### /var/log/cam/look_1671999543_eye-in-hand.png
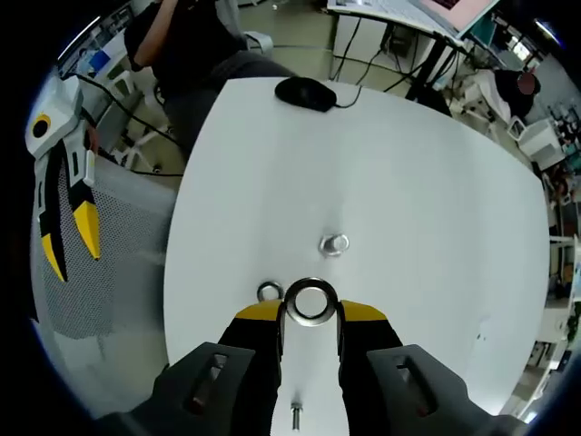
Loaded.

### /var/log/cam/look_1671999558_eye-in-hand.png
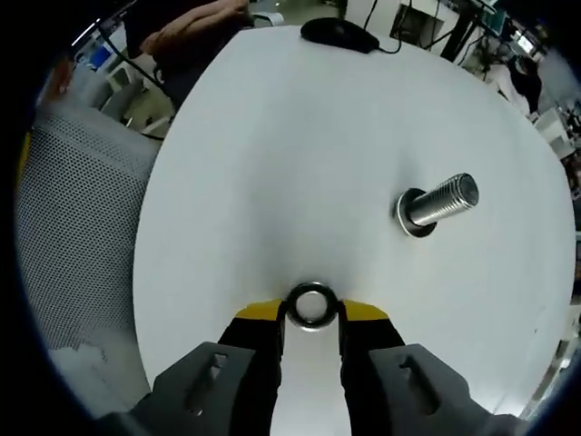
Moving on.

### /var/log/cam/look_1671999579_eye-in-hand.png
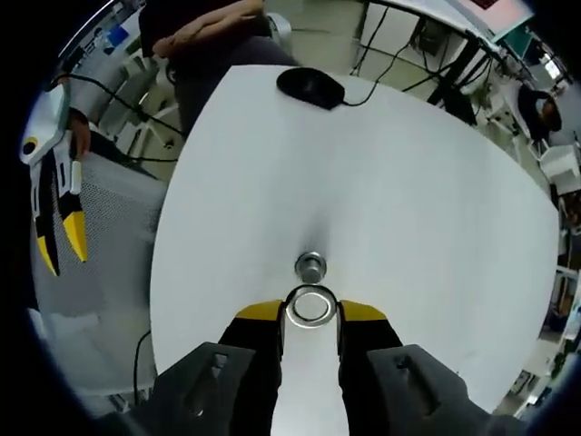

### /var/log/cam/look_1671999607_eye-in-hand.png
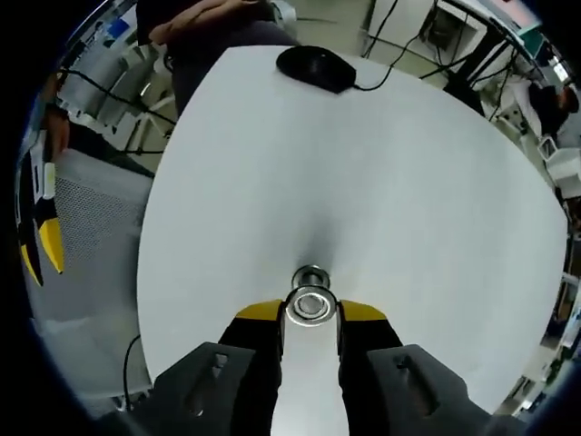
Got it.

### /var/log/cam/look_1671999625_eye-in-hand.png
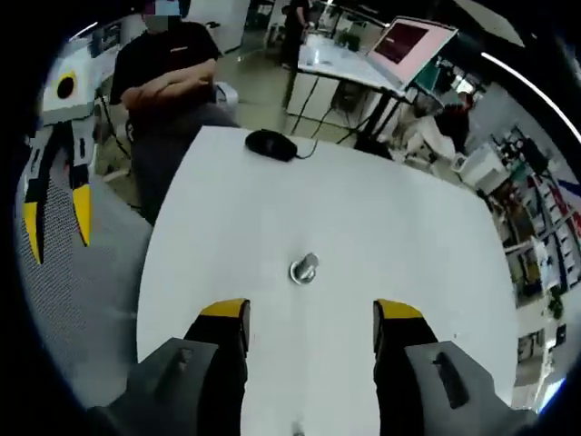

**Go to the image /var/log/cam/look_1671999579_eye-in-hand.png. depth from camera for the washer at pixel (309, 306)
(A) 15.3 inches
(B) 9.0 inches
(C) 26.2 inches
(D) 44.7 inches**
(B)

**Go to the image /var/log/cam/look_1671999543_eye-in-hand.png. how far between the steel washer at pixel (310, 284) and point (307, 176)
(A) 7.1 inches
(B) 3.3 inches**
(A)

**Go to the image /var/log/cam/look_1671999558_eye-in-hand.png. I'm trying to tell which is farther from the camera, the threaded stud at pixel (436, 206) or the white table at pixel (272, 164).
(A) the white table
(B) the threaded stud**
(A)

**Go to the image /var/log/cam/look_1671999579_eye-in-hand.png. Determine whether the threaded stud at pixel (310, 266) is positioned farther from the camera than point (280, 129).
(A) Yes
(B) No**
(B)

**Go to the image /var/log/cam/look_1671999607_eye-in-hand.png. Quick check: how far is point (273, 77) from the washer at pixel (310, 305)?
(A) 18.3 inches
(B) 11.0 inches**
(B)

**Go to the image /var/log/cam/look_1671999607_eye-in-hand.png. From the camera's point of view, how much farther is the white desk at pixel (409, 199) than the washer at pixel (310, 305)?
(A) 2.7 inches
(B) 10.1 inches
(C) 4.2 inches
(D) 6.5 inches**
(A)

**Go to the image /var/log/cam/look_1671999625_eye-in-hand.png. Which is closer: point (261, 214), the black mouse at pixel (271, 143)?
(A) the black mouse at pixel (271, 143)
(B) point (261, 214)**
(B)

